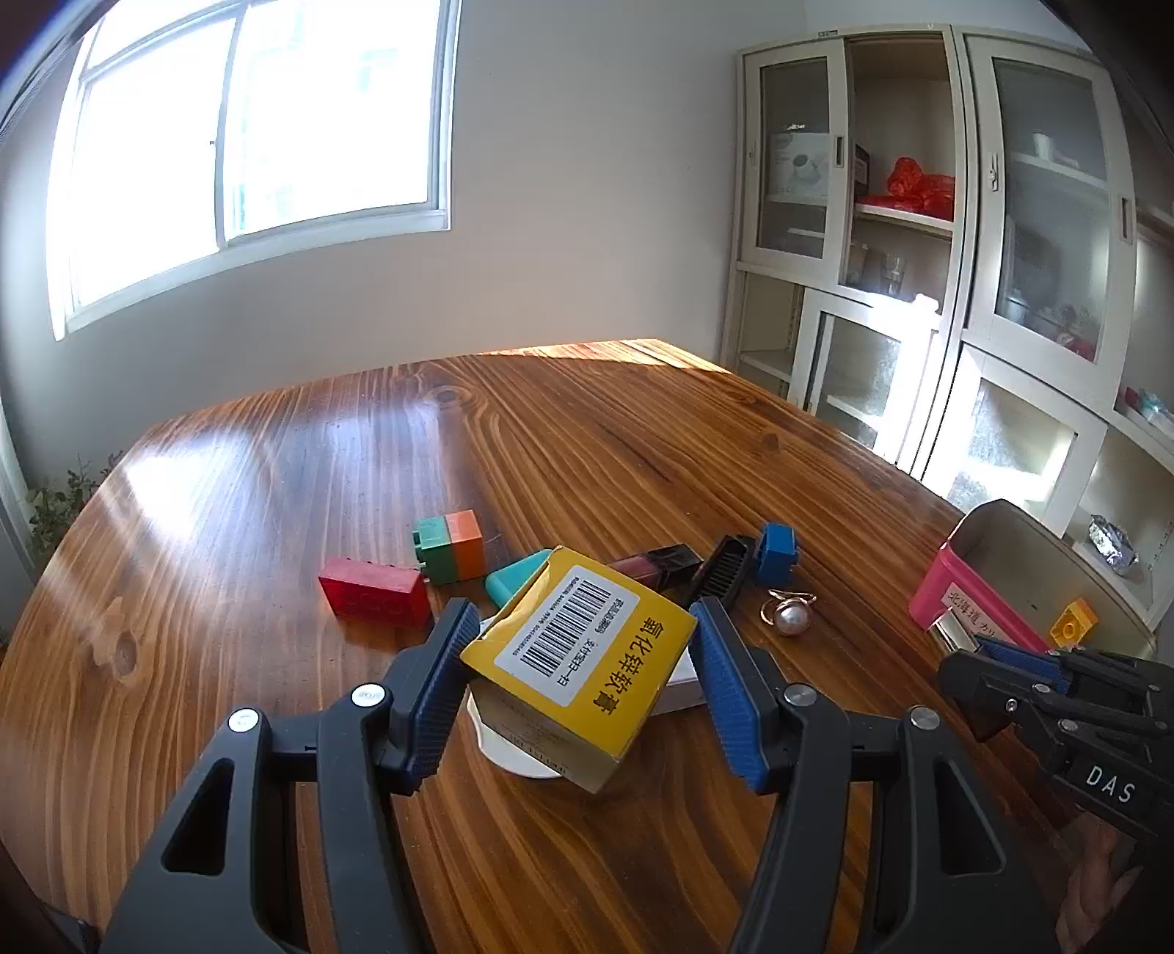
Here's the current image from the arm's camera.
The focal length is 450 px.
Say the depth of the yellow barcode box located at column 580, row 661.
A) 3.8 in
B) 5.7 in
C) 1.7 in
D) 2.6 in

A

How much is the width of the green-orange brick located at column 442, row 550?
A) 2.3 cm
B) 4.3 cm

B

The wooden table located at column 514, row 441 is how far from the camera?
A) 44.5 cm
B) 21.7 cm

A

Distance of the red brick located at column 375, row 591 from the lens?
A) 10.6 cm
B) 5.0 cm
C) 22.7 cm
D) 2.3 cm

C

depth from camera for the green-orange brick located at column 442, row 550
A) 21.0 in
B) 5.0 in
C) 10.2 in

C

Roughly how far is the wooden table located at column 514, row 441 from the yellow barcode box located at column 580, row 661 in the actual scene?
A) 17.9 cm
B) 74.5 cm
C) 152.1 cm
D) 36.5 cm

D

